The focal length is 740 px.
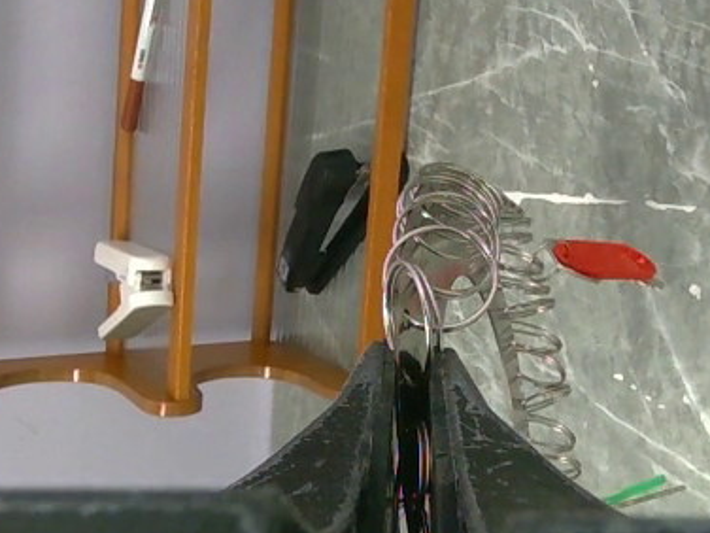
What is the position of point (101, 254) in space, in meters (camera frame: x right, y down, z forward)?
(-0.189, -0.009, 0.572)

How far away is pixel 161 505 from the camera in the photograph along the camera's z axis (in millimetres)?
35

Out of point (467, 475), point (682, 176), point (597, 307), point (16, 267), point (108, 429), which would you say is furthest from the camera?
point (108, 429)

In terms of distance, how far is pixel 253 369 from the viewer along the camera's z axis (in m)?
0.638

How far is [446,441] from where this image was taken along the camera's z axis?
0.307 feet

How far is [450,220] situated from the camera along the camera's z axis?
6.61 inches

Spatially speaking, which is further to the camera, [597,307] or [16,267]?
[16,267]

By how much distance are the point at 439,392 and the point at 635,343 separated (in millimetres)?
332

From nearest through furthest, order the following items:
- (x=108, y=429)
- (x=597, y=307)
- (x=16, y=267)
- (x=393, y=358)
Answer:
(x=393, y=358), (x=597, y=307), (x=16, y=267), (x=108, y=429)

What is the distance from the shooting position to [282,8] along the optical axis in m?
0.687

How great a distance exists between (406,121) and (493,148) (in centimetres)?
9.2

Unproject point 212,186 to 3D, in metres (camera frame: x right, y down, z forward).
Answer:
(-0.130, -0.074, 0.696)

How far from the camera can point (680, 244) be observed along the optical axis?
15.22 inches

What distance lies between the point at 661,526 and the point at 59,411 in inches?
26.32

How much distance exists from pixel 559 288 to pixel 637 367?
7.0cm

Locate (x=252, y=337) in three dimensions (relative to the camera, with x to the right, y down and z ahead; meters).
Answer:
(-0.097, 0.068, 0.720)

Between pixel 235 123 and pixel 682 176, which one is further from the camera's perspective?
pixel 235 123

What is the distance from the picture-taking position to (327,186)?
0.548 metres

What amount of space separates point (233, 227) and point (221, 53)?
0.522ft

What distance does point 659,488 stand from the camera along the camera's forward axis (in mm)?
398

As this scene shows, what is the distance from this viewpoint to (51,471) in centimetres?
64.4

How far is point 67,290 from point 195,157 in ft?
0.653
